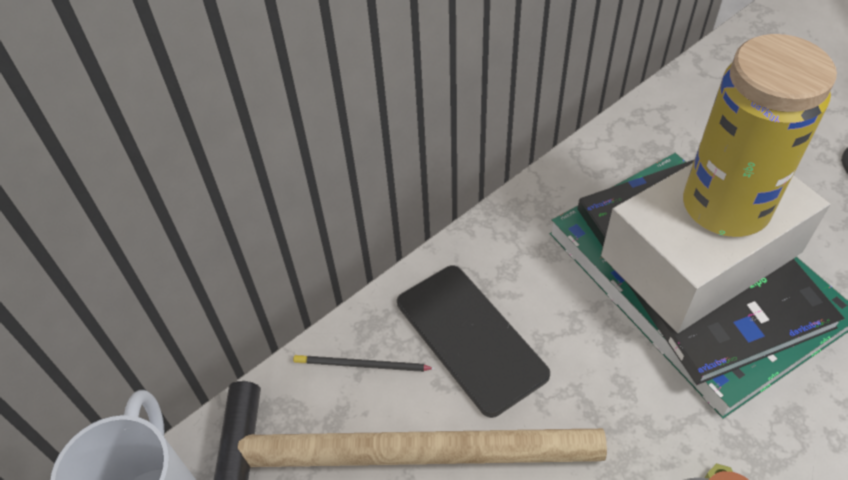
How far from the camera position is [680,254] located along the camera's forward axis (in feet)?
1.986

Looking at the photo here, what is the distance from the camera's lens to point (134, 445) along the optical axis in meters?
0.582

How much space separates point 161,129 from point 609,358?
426 millimetres

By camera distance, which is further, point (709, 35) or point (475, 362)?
point (709, 35)

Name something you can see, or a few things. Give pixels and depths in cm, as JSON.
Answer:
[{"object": "mug", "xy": [122, 448], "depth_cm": 58.0}, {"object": "phone", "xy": [473, 340], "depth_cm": 67.7}]

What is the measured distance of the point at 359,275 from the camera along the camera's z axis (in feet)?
3.314

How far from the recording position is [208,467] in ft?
2.051

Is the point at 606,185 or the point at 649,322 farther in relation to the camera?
the point at 606,185

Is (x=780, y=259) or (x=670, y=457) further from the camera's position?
(x=780, y=259)

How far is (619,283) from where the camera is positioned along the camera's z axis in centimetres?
69.0

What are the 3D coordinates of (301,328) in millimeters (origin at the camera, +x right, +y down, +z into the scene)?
(-155, 112, 990)

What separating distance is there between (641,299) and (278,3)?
0.399 metres

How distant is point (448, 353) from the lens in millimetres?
670

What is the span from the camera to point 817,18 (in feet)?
3.071

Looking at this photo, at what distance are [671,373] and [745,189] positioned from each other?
0.179 m

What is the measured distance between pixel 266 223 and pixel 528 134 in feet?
1.438

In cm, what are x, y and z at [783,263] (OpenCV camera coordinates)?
(31.0, 2.0, 67.3)

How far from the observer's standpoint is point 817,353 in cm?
66.5
